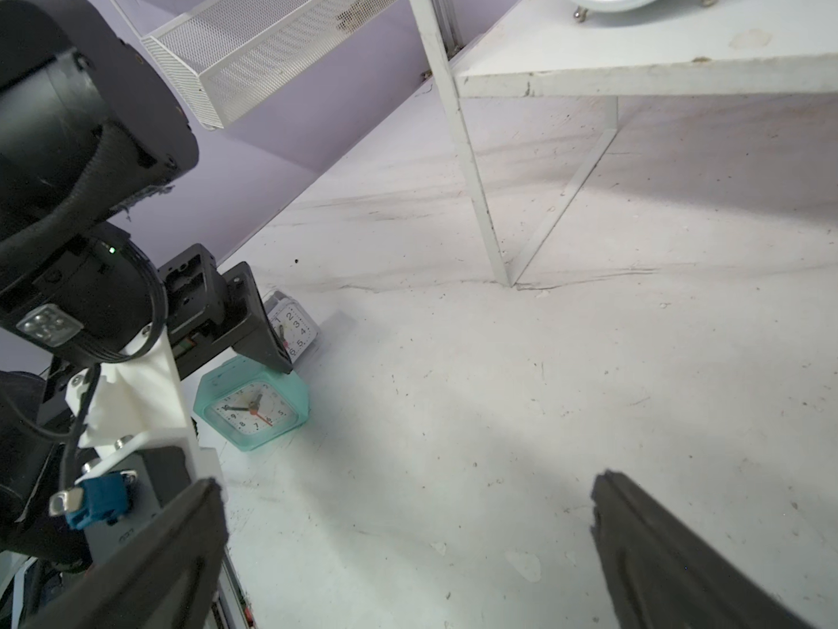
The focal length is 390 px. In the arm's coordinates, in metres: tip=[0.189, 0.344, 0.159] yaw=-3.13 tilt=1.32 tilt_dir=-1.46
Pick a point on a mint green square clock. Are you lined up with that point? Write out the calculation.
Mint green square clock: pixel (252, 402)
Spot straight below the gripper: (519, 614)
Gap right in the picture ≈ -0.160 m
Gap up in the picture ≈ 0.115 m
Picture right, in the arm's axes = (cos(yaw), sin(yaw)) = (cos(-3.13), sin(-3.13)) = (-1.000, -0.012)
Picture up, in the arm's axes = (-sin(yaw), cos(yaw)) = (0.012, -1.000)
Move = gap right × picture right + gap up × picture up = -0.160 × (-1.000, -0.012) + 0.115 × (0.012, -1.000) = (0.161, -0.113) m
Target = tip + move = (0.189, 0.344) + (0.161, -0.113) = (0.350, 0.231) m
Distance to move = √(0.161² + (-0.113)²) = 0.197 m
Lined up (within 0.02 m)? 0.197 ≥ 0.02, so no
